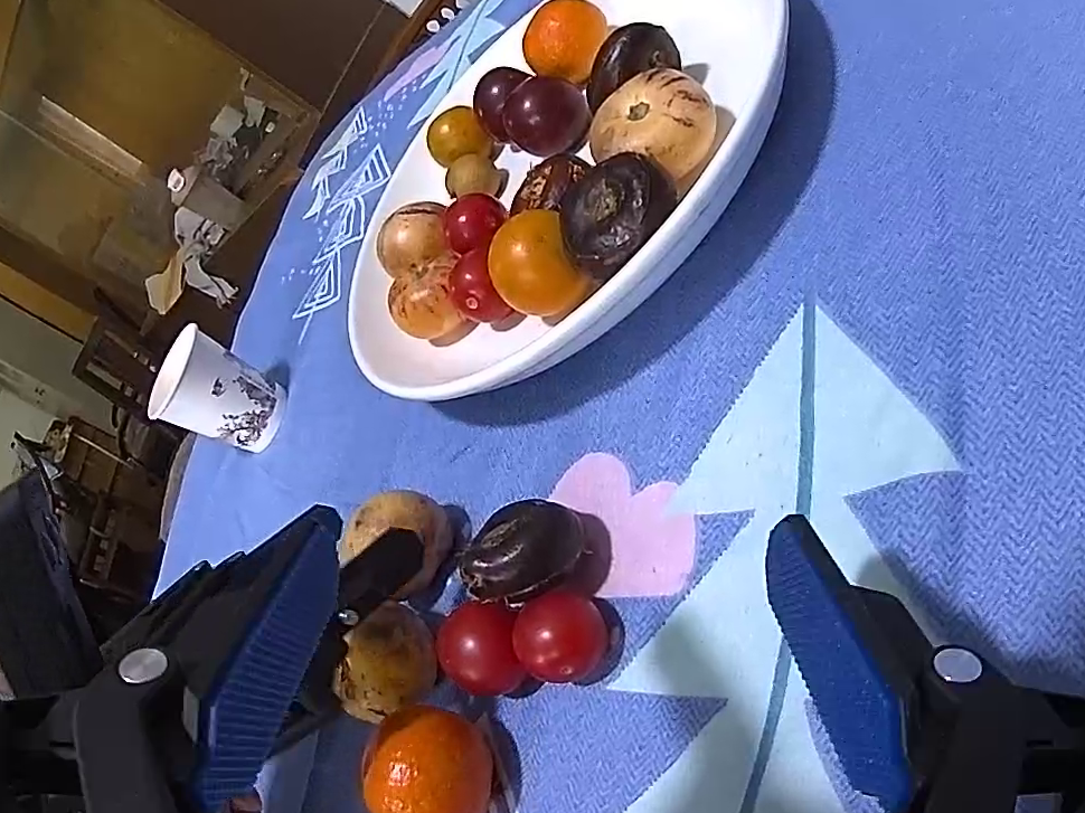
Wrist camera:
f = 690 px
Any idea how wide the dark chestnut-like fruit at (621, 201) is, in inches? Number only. 1.6
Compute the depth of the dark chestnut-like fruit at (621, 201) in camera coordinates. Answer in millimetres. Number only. 210
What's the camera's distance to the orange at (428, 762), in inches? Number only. 6.7
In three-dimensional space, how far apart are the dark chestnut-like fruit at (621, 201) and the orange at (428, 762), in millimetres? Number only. 179
